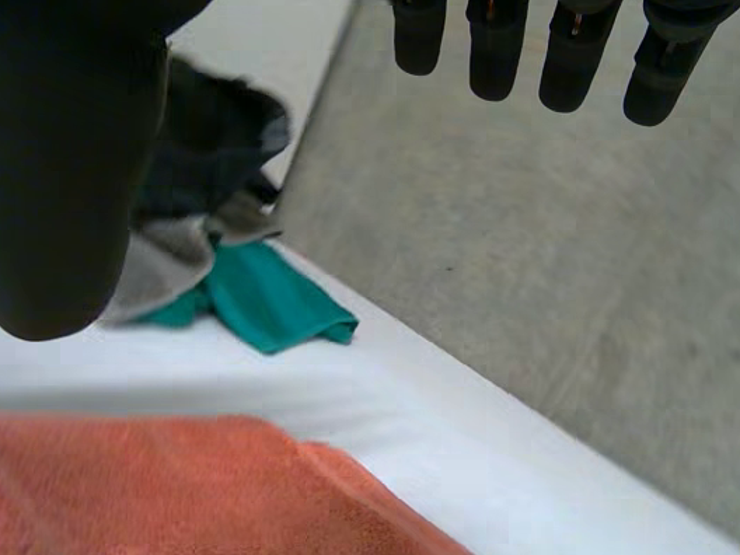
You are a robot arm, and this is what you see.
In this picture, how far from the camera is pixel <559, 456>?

54.9 cm

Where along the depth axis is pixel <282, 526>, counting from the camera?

23.7 cm

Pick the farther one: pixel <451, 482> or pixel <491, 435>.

Pixel <491, 435>

